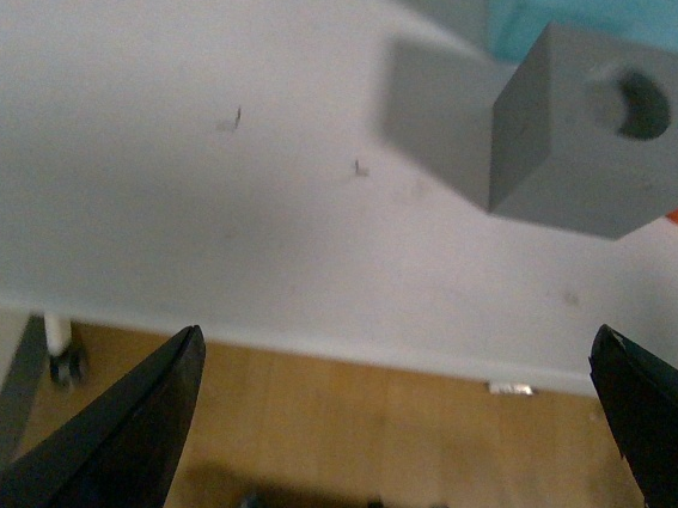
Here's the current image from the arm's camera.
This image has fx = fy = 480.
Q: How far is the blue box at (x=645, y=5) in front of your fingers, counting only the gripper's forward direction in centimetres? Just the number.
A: 23.5
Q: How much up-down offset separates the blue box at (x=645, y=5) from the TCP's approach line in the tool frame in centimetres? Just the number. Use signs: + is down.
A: -4.5
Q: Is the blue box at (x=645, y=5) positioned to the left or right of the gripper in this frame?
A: right
